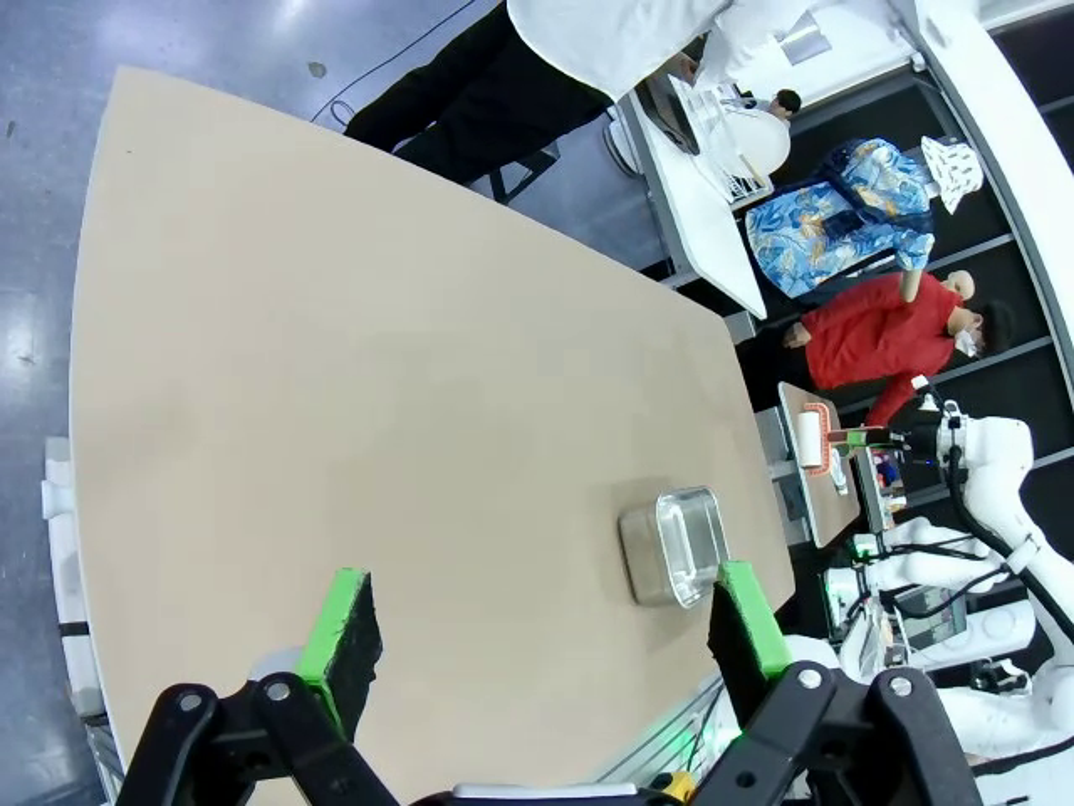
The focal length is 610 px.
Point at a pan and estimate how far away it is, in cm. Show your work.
Pixel: (675, 544)
Opposite edges: (662, 494), (686, 607)
Size in the image = sqrt((686 - 662)**2 + (607 - 494)**2) = 116 px
Physical size ~ 12.4 cm
Depth = focal length * physical size / size in the image = 610 * 12.4 / 116 = 65.2 cm
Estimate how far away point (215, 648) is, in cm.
28.6
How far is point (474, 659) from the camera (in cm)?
43.4
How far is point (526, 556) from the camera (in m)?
0.52
